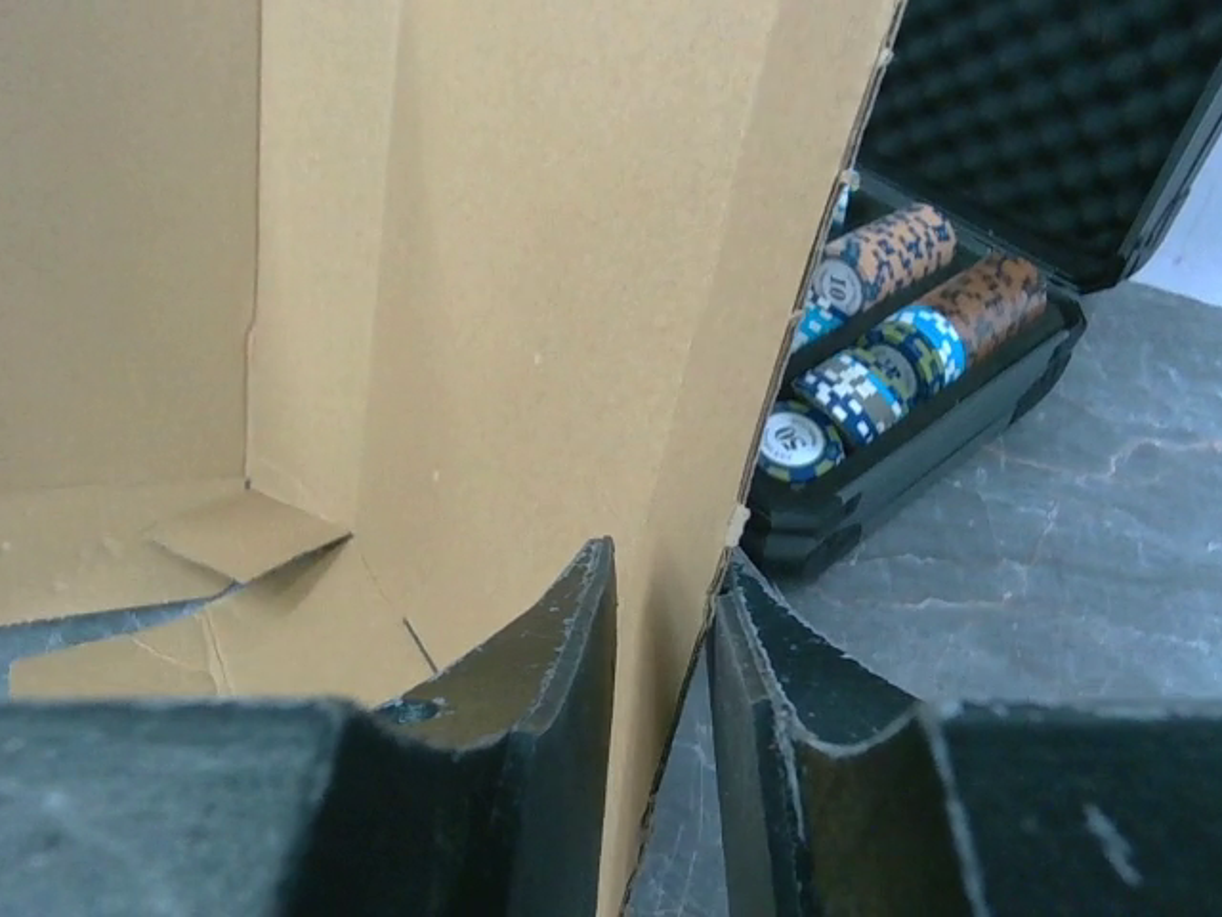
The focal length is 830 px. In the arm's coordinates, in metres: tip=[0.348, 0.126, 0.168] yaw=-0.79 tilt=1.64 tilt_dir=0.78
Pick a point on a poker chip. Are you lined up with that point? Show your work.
Poker chip: at (804, 449)
Going straight down, the gripper lands at: (639, 848)
Gap right in the image: about 0.060 m
Gap up in the image: about 0.127 m
Image right, in the arm's axes = (cos(yaw), sin(yaw)) = (cos(-0.79), sin(-0.79)) = (0.704, -0.710)
Image up, in the arm's axes = (-sin(yaw), cos(yaw)) = (0.710, 0.704)
Move = gap right * image right + gap up * image up = 0.060 * (0.704, -0.710) + 0.127 * (0.710, 0.704) = (0.132, 0.047) m
New position = tip + move = (0.348, 0.126) + (0.132, 0.047) = (0.480, 0.173) m
Length of the move = sqrt(0.132^2 + 0.047^2) = 0.140 m
Lined up (within 0.02 m)? 0.140 >= 0.02, so no
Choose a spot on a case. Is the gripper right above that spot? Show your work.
Case: at (1051, 104)
Going straight down, the gripper lands at: (639, 848)
Gap right in the image: about 0.178 m
Gap up in the image: about 0.280 m
Image right, in the arm's axes = (cos(yaw), sin(yaw)) = (cos(-0.79), sin(-0.79)) = (0.704, -0.710)
Image up, in the arm's axes = (-sin(yaw), cos(yaw)) = (0.710, 0.704)
Move = gap right * image right + gap up * image up = 0.178 * (0.704, -0.710) + 0.280 * (0.710, 0.704) = (0.324, 0.071) m
New position = tip + move = (0.348, 0.126) + (0.324, 0.071) = (0.672, 0.197) m
Length of the move = sqrt(0.324^2 + 0.071^2) = 0.332 m
Lined up (within 0.02 m)? 0.332 >= 0.02, so no
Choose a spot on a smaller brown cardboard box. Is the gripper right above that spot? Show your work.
Smaller brown cardboard box: at (337, 268)
Going straight down, the gripper lands at: (639, 848)
Gap right in the image: about -0.107 m
Gap up in the image: about 0.147 m
Image right, in the arm's axes = (cos(yaw), sin(yaw)) = (cos(-0.79), sin(-0.79)) = (0.704, -0.710)
Image up, in the arm's axes = (-sin(yaw), cos(yaw)) = (0.710, 0.704)
Move = gap right * image right + gap up * image up = -0.107 * (0.704, -0.710) + 0.147 * (0.710, 0.704) = (0.029, 0.179) m
New position = tip + move = (0.348, 0.126) + (0.029, 0.179) = (0.377, 0.305) m
Length of the move = sqrt(0.029^2 + 0.179^2) = 0.181 m
Lined up (within 0.02 m)? 0.181 >= 0.02, so no
